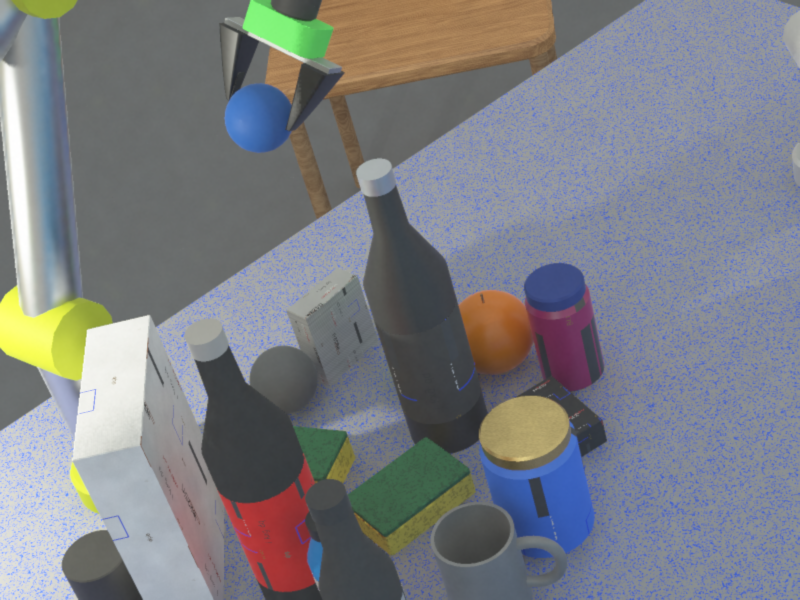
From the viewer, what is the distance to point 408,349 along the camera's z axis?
4.616 feet

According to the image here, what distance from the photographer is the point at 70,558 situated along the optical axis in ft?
4.620

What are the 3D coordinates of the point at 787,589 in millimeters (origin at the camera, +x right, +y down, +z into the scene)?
(309, 231, 1282)

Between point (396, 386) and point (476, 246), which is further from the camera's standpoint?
point (476, 246)

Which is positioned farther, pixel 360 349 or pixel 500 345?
pixel 360 349

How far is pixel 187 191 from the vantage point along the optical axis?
308.4 cm

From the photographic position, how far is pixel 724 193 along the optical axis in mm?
1689

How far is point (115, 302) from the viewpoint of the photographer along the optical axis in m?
2.861

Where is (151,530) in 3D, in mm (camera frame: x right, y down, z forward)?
(-204, 189, 1318)

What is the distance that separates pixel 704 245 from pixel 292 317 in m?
0.426

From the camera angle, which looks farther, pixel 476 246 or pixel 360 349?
pixel 476 246

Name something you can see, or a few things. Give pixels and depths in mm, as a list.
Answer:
- box [148, 465]: 1273 mm
- jar [563, 325]: 1454 mm

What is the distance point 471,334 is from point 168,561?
36.2cm

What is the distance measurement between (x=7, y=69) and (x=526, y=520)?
56.7 centimetres

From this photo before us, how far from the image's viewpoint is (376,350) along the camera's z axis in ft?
5.329

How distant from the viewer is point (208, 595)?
54.04 inches

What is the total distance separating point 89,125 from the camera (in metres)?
3.366

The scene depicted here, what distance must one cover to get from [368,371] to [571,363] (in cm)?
22.5
